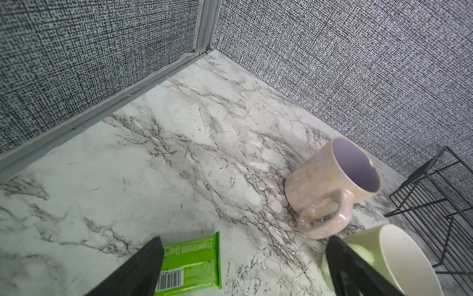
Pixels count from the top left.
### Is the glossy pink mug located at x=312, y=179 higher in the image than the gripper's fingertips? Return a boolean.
true

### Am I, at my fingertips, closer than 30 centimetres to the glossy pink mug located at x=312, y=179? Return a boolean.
true

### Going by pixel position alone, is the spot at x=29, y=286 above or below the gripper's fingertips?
below

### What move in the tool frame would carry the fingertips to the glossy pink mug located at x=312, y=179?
right 10.3 centimetres, down 5.4 centimetres, forward 13.6 centimetres

